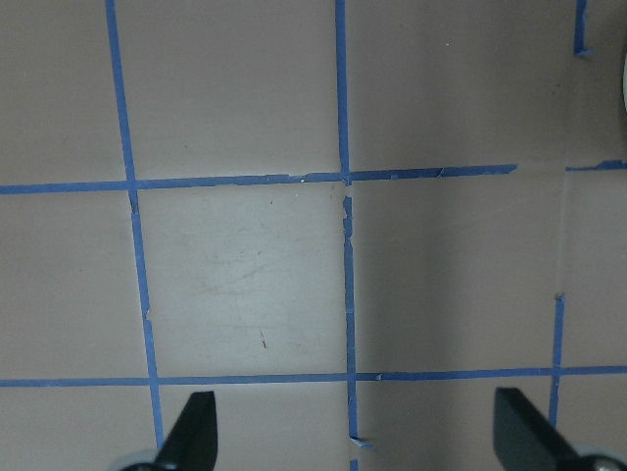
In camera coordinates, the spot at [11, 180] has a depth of 0.510 m.
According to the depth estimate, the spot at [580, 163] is 0.488 m from the camera.
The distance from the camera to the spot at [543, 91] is 0.474 m.
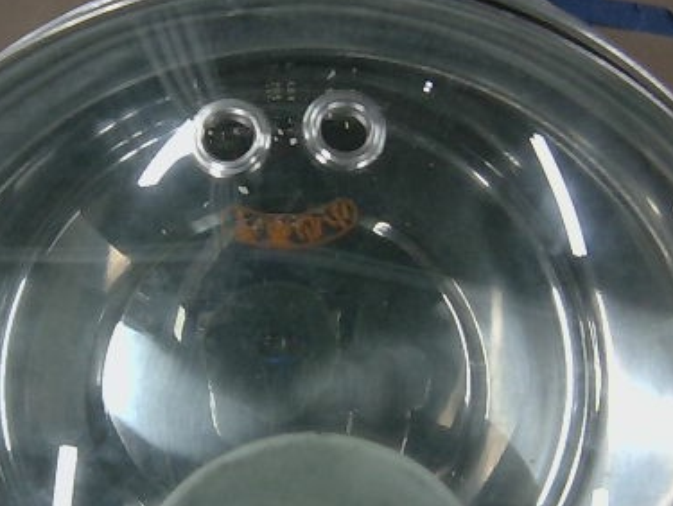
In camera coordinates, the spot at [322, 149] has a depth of 0.195 m.
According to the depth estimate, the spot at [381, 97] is 0.192 m from the camera.
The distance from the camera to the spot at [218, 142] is 0.191 m.
